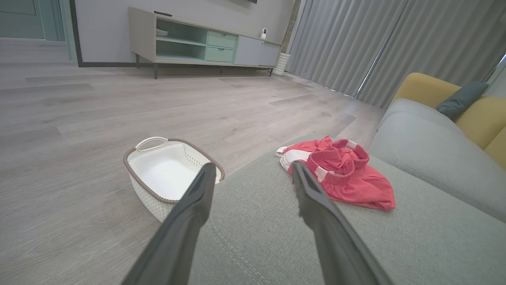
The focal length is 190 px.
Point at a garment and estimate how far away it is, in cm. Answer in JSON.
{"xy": [355, 185], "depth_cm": 31.9}
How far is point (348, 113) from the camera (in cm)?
242.4
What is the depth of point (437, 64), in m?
2.75
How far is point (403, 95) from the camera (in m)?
2.40
